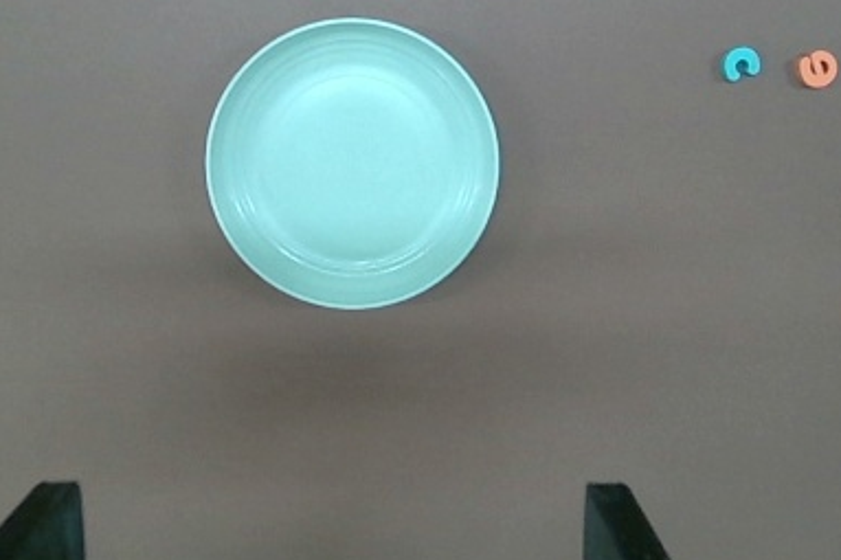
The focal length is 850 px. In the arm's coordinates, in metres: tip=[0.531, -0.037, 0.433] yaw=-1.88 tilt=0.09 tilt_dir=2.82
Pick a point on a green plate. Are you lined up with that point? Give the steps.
Green plate: pixel (350, 163)
Where the gripper would land: (375, 156)
Gap right in the image: about -0.017 m
Gap up in the image: about -0.005 m
Image right, in the arm's axes = (cos(yaw), sin(yaw)) = (cos(-1.88), sin(-1.88)) = (-0.304, -0.953)
Image up, in the arm's axes = (-sin(yaw), cos(yaw)) = (0.953, -0.304)
Move = gap right * image right + gap up * image up = -0.017 * (-0.304, -0.953) + (-0.005) * (0.953, -0.304) = (0.000, 0.018) m
Goal = tip + move = (0.531, -0.037) + (0.000, 0.018) = (0.531, -0.019) m
Distance to move = sqrt(0.000^2 + 0.018^2) = 0.018 m
Lined up (within 0.02 m)? 0.018 < 0.02, so yes
